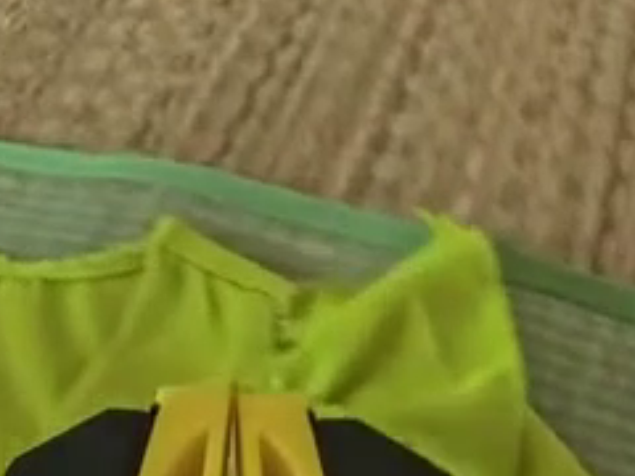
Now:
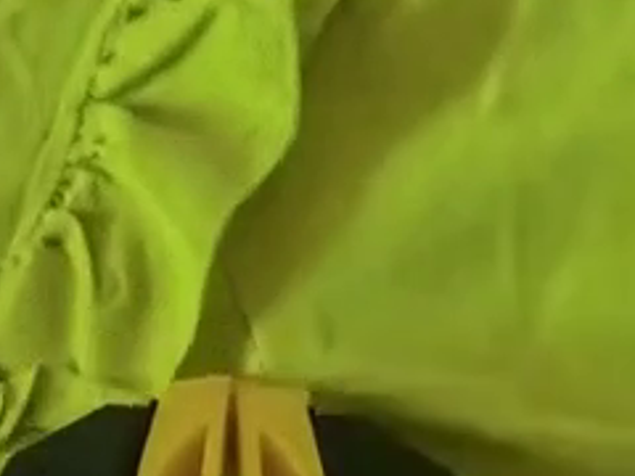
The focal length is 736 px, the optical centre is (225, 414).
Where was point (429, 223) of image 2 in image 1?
out of view
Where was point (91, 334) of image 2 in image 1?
out of view
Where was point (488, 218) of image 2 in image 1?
out of view
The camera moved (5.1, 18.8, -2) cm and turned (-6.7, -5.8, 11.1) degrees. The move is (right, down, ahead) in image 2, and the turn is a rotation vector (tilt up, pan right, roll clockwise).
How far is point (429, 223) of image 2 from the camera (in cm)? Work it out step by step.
Match in image 1: out of view, so can't triangulate
Depth ≈ 19.0 cm
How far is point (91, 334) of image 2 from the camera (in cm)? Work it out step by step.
Match in image 1: out of view, so can't triangulate
Depth ≈ 22.1 cm
